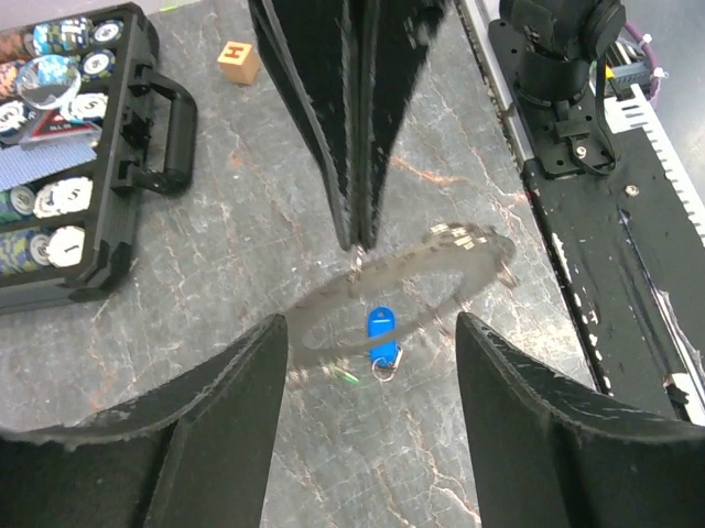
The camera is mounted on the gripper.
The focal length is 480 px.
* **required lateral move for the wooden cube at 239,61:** Left.
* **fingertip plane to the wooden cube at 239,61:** 40.4 centimetres.
